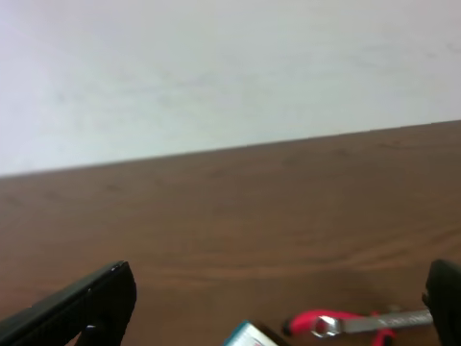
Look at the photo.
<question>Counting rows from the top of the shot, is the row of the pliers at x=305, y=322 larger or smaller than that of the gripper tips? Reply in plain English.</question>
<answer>The row number is larger for the pliers at x=305, y=322.</answer>
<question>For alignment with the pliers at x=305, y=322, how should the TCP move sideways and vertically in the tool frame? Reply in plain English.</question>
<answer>About 1.0 in right and 6.1 in down.</answer>
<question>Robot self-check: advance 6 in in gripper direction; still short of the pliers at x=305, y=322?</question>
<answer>no</answer>
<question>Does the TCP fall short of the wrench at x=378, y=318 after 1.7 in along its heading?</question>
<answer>yes</answer>
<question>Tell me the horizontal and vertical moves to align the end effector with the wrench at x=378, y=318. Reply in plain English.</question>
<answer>Go 3.3 in right and 5.7 in down.</answer>
